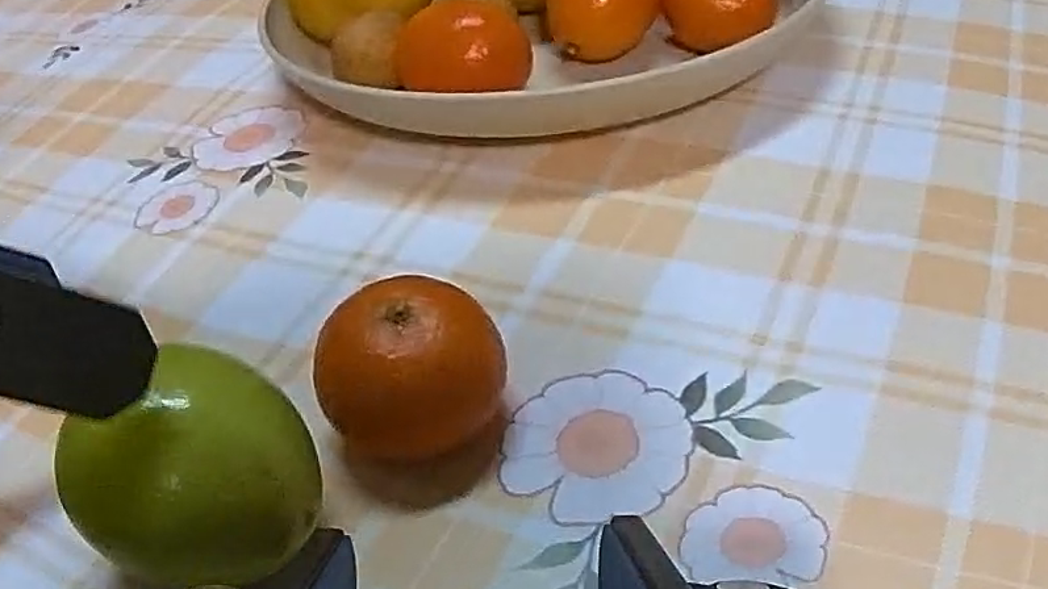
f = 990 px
Q1. Before I do anything, I need to know how wide the tangerine located at [405, 356] is.
A1. About 1.5in.

Q2. Which lies at the greater depth: the tangerine located at [405, 356] or the beige plate?
A2. The beige plate.

Q3. How far off is the beige plate located at [662, 78] from the tangerine located at [405, 356]?
A3. About 4.4in.

